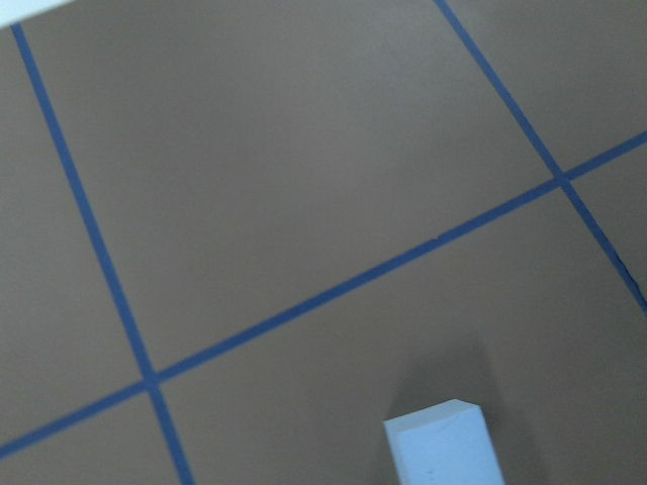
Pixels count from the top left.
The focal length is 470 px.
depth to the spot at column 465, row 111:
44 centimeters
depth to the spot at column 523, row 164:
43 centimeters
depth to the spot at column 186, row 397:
38 centimeters
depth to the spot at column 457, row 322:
40 centimeters
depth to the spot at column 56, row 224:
41 centimeters
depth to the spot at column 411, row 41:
46 centimeters
